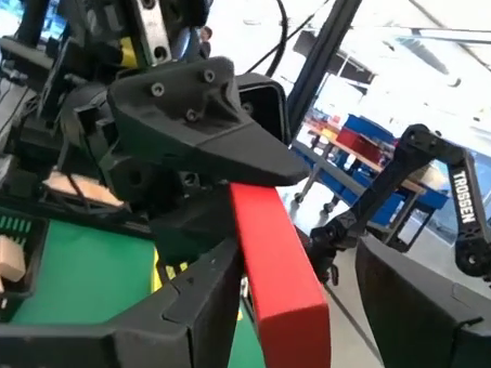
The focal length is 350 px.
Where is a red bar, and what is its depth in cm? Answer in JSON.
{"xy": [291, 307], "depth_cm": 6.9}
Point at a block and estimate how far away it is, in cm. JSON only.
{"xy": [7, 250], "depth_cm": 40.7}
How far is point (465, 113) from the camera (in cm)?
496.9
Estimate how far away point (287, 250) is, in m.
0.086
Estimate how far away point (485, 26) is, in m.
4.196
